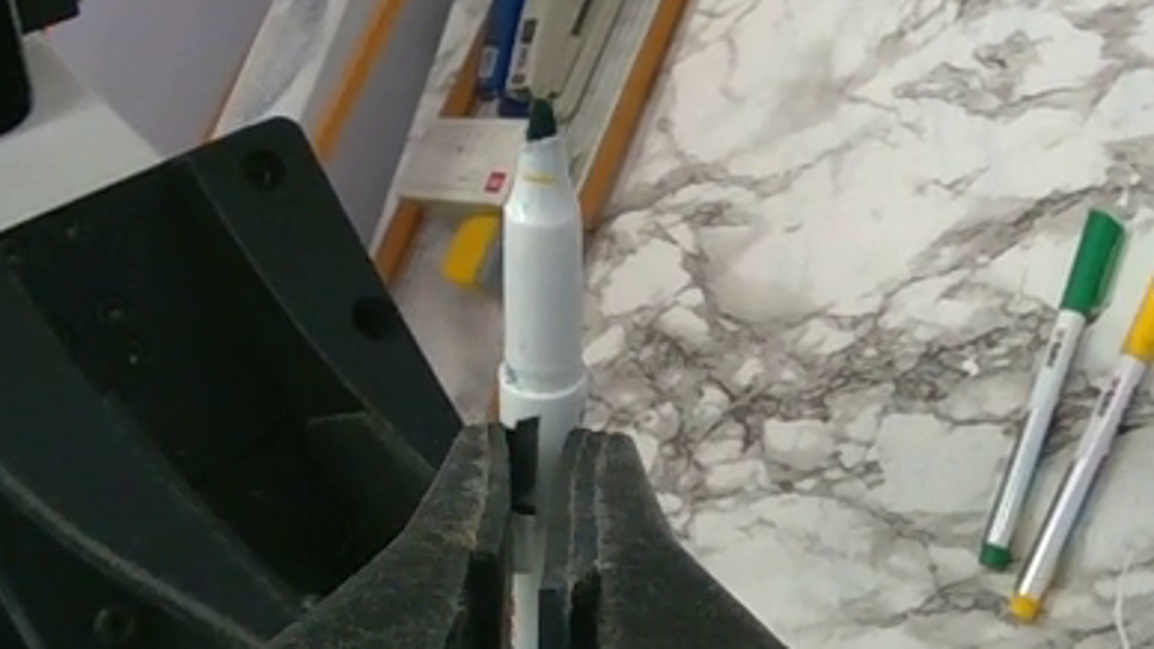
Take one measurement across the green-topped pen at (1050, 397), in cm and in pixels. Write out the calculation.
Physical size ≈ 13.8 cm
Edges: (996, 566), (1108, 217)
Size in pixels = √((1108 − 996)² + (566 − 217)²) = 367 px
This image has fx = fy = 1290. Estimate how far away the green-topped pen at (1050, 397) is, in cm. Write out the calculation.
Depth = focal length × physical size / size in pixels = 1290 × 13.8 / 367 = 48.5 cm
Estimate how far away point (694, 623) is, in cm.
8.9
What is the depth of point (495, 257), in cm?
71.7
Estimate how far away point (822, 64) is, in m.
0.640
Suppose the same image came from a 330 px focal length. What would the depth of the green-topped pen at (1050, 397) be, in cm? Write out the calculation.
Depth = focal length × physical size / size in pixels = 330 × 13.8 / 367 = 12.4 cm
